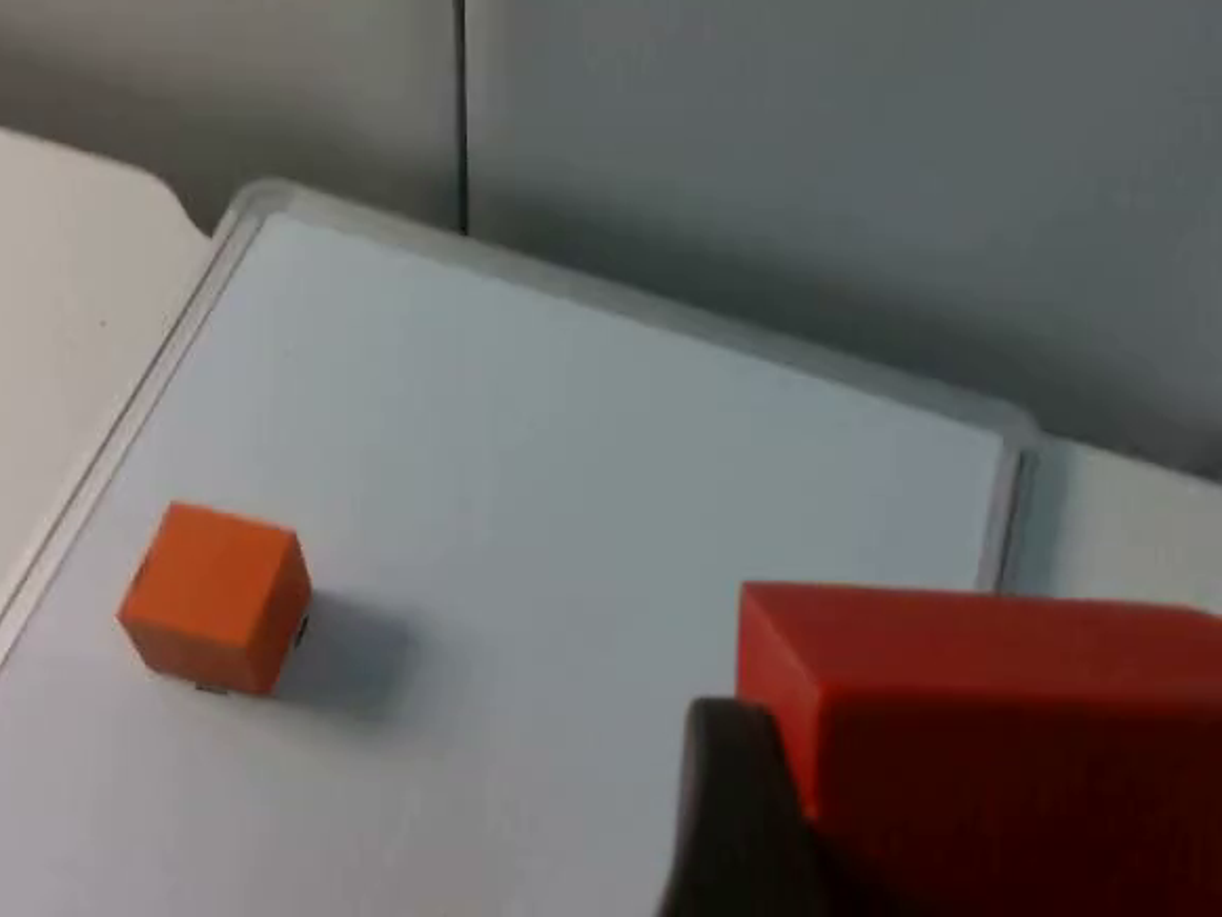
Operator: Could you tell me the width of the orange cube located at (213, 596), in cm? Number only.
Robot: 7.1
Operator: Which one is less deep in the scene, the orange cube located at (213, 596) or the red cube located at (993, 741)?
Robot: red cube
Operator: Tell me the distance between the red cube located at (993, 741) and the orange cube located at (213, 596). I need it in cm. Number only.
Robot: 40.8
